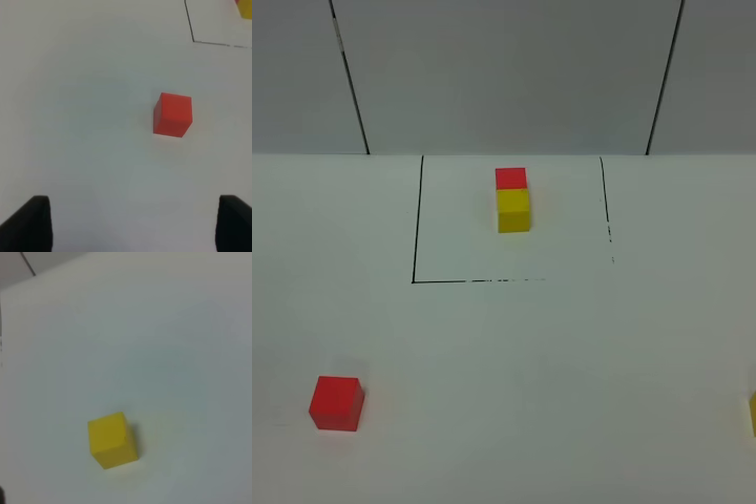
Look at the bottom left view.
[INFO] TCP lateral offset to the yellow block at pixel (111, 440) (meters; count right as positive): -0.02
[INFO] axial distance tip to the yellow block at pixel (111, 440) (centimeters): 25
